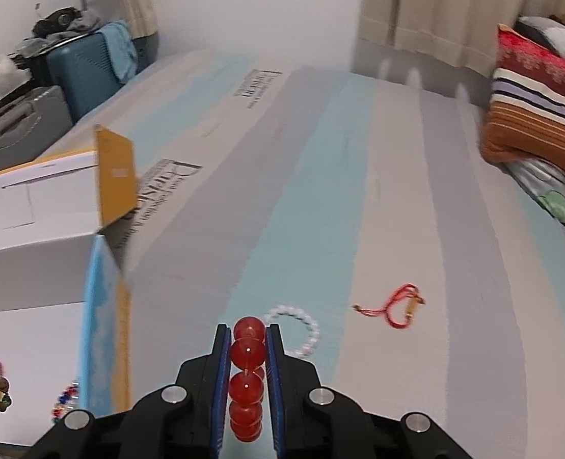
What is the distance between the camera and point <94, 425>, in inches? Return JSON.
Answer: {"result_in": 2.1}
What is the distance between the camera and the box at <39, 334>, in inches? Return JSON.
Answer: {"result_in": 12.3}
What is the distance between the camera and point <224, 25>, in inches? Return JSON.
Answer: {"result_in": 40.3}
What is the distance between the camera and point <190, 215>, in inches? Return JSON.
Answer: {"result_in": 19.7}
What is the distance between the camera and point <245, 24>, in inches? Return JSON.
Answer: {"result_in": 39.8}
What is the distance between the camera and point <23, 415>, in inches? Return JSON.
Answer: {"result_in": 9.0}
